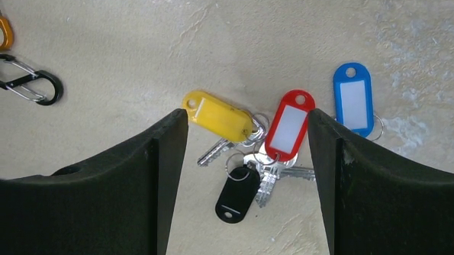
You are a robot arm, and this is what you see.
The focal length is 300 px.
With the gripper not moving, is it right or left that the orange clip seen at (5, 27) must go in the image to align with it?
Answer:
right
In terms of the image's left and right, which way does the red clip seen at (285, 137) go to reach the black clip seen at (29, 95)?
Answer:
left
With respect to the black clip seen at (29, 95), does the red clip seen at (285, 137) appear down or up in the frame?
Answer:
down
